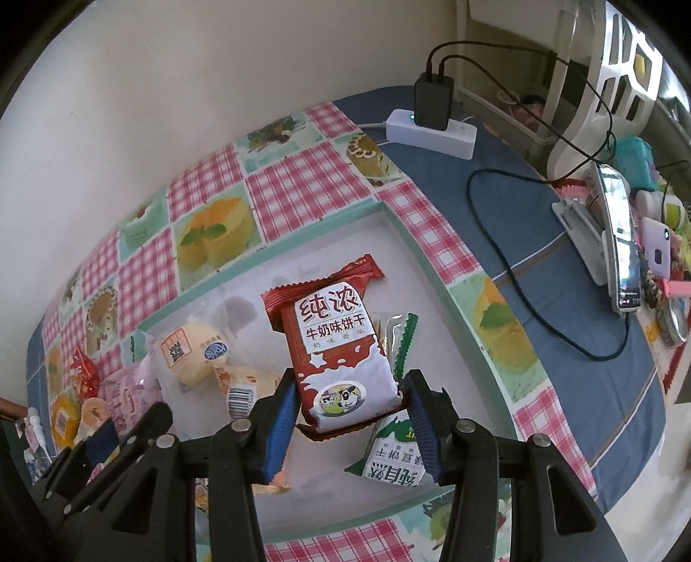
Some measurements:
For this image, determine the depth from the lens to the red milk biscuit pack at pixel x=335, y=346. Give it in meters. About 0.113 meters.
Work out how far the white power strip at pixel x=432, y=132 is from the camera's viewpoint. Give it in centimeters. About 25.9 centimeters.
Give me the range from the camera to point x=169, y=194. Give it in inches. About 12.3 inches.
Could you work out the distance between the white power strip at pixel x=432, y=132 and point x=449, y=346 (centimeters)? About 24.8 centimeters.
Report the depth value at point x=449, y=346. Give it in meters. About 0.196 meters.
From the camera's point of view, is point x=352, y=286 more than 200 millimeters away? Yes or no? No.
